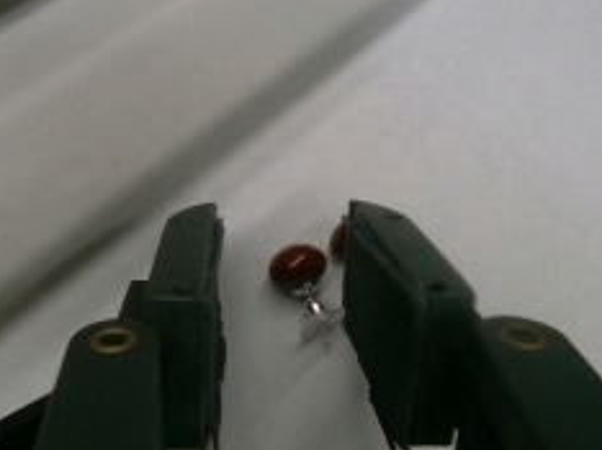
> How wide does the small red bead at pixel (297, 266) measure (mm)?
11 millimeters
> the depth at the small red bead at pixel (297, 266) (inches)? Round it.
4 inches
